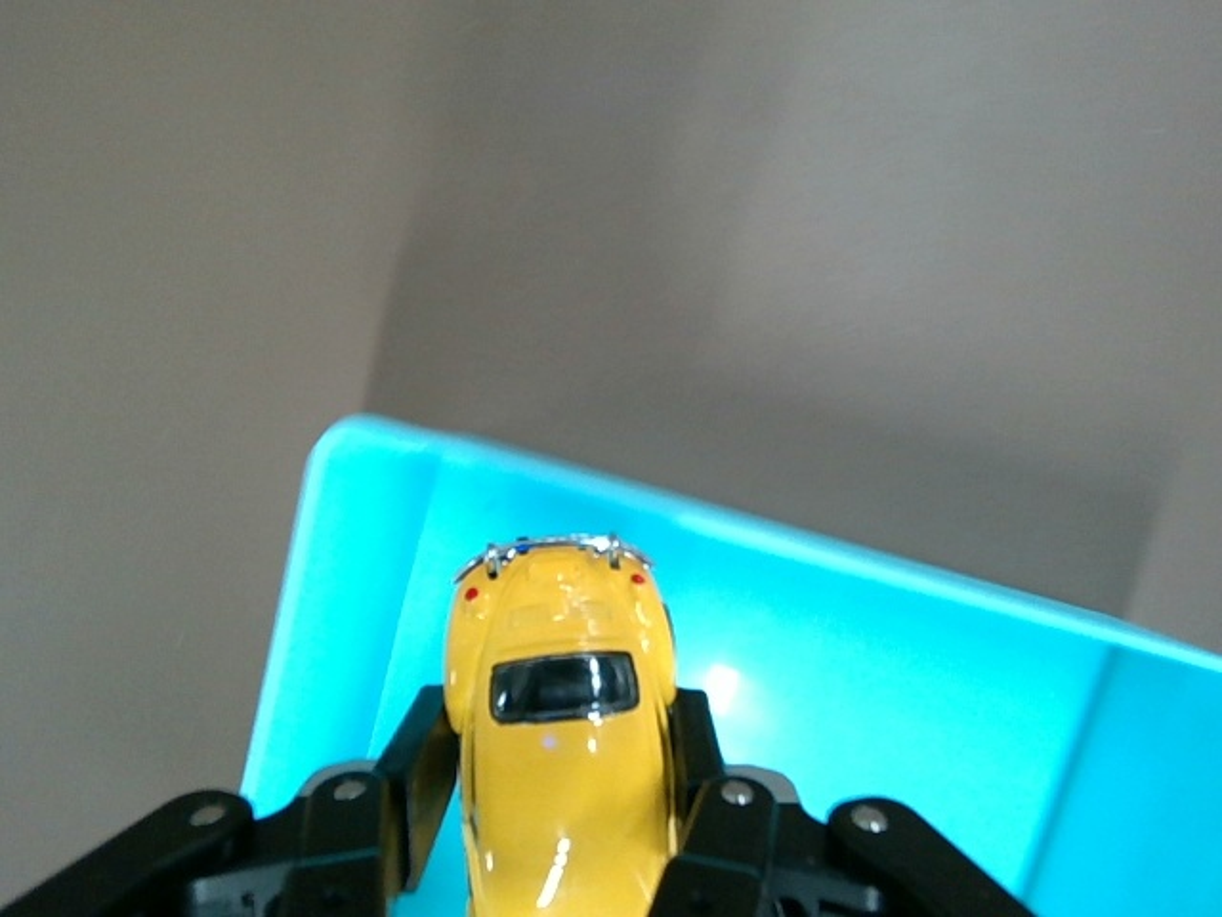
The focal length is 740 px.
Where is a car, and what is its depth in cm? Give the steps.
Pixel: (558, 688)
Edges: (453, 725), (667, 725)
Apparent span = 667 - 453 = 214 px
Physical span ≈ 4.0 cm
Distance = focal length · physical span / apparent span = 740 · 4.0 / 214 = 13.8 cm
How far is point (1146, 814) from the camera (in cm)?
27.6
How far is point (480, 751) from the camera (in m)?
0.130
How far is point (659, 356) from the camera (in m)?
0.301
